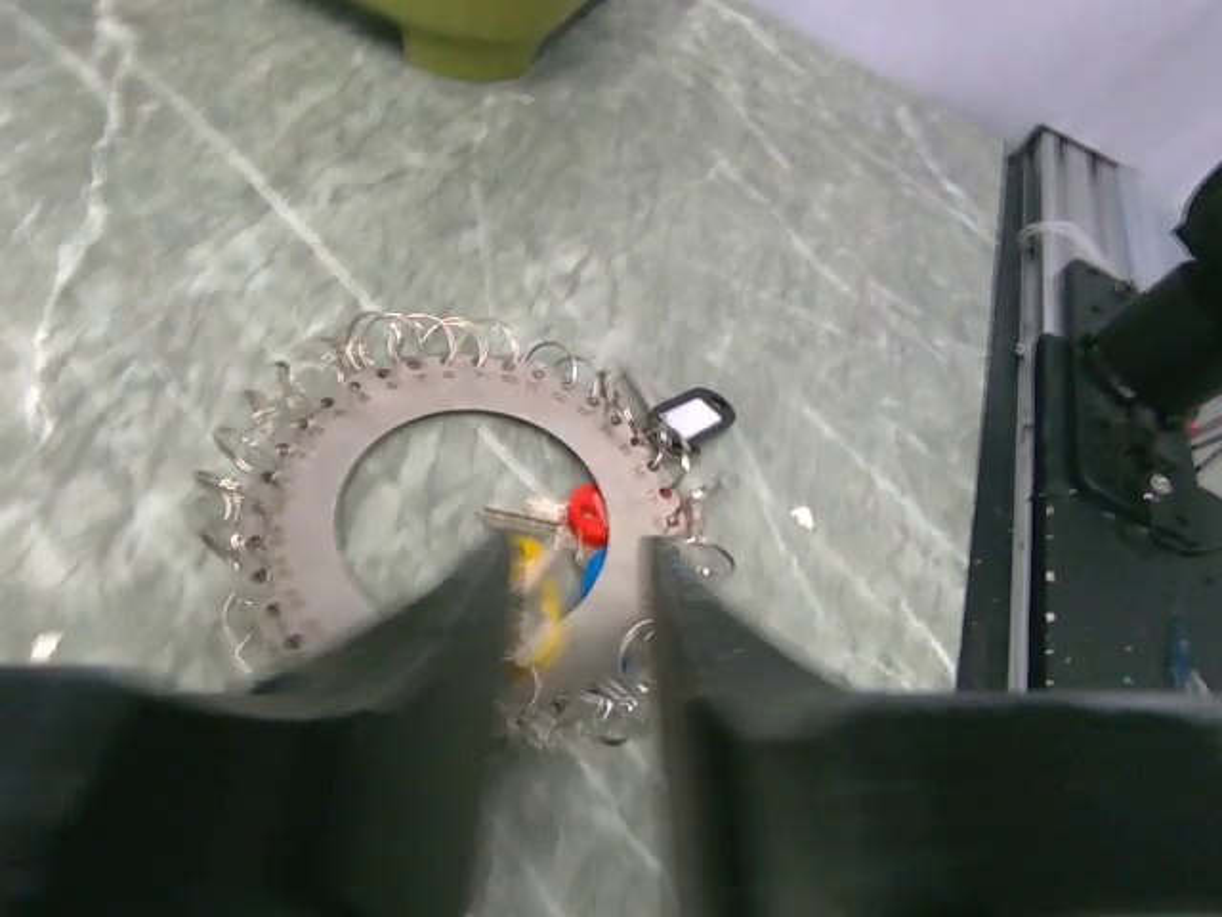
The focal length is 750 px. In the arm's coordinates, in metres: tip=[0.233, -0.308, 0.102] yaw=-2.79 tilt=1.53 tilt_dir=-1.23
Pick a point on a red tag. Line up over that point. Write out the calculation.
Red tag: at (587, 511)
Spot straight below the gripper: (502, 701)
Offset right in the image ≈ 0.022 m
Offset up in the image ≈ 0.068 m
Image right, in the arm's axes = (cos(yaw), sin(yaw)) = (cos(-2.79), sin(-2.79)) = (-0.939, -0.344)
Image up, in the arm's axes = (-sin(yaw), cos(yaw)) = (0.344, -0.939)
Move = offset right × image right + offset up × image up = 0.022 × (-0.939, -0.344) + 0.068 × (0.344, -0.939) = (0.003, -0.071) m
Target = tip + move = (0.233, -0.308) + (0.003, -0.071) = (0.236, -0.379) m
Length of the move = √(0.003² + (-0.071)²) = 0.071 m
Lined up before moving (within 0.02 m)? 0.071 ≥ 0.02, so no
